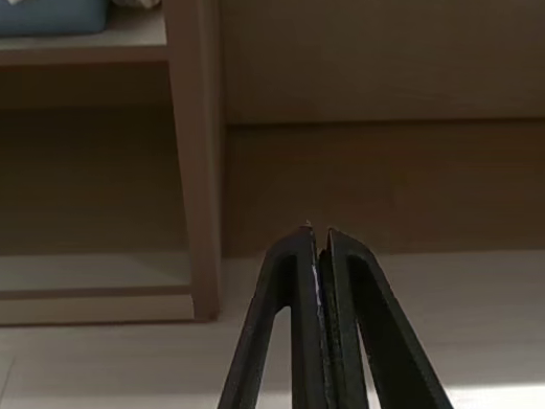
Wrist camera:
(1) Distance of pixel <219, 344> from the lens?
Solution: 95.0cm, roughly.
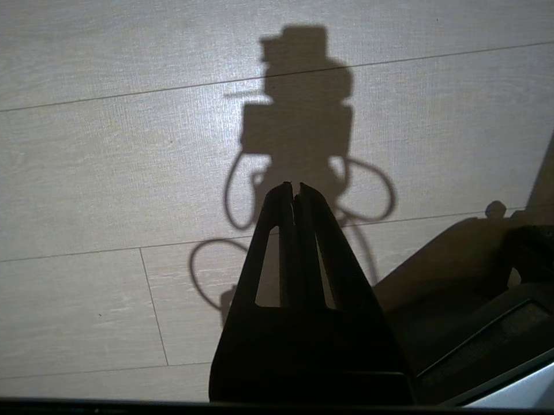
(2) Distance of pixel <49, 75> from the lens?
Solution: 43.2cm, roughly.
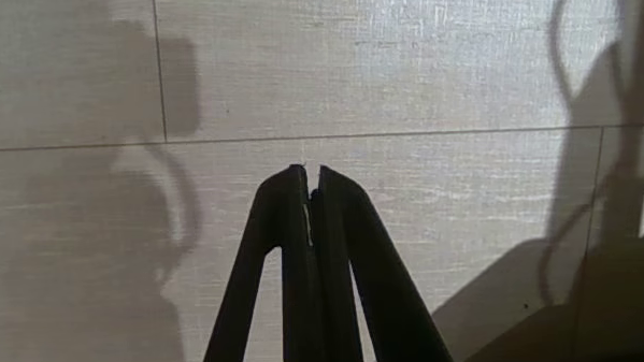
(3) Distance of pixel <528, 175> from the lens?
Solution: 48.2cm, roughly.
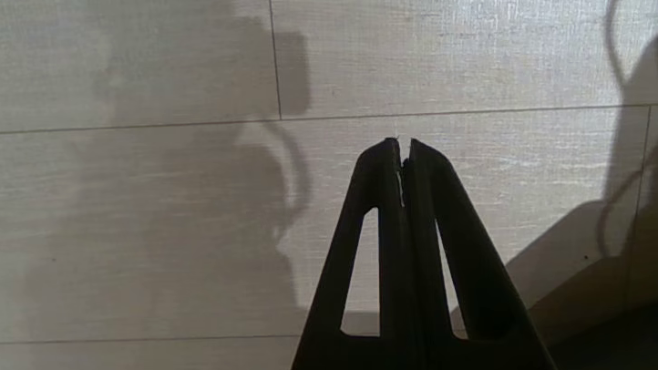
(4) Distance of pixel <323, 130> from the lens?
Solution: 46.4cm, roughly.
